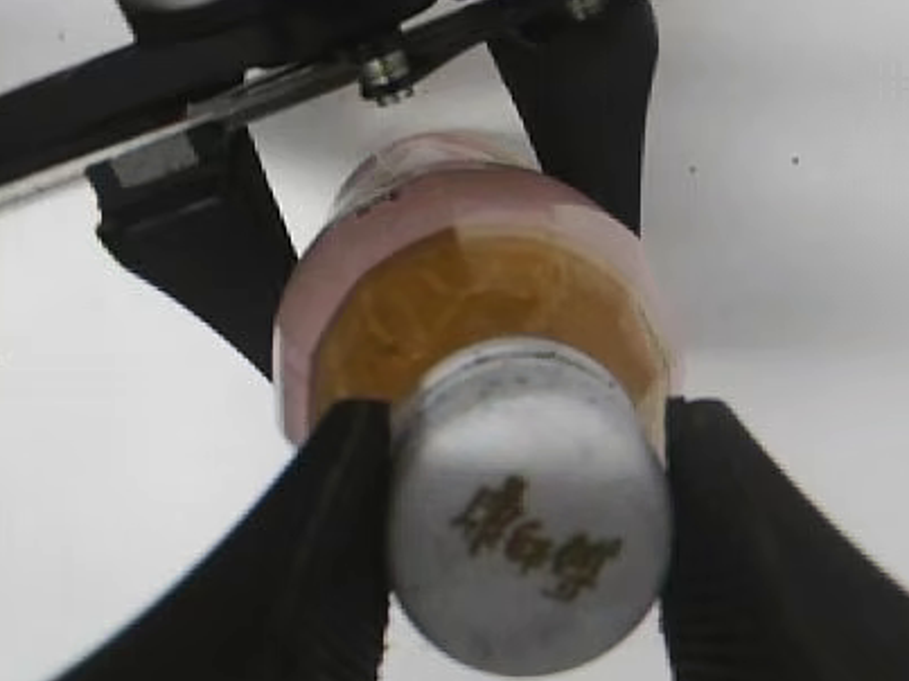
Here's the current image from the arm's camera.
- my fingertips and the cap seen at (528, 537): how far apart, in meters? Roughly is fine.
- 0.02 meters
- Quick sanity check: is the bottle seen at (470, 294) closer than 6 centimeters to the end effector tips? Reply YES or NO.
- YES
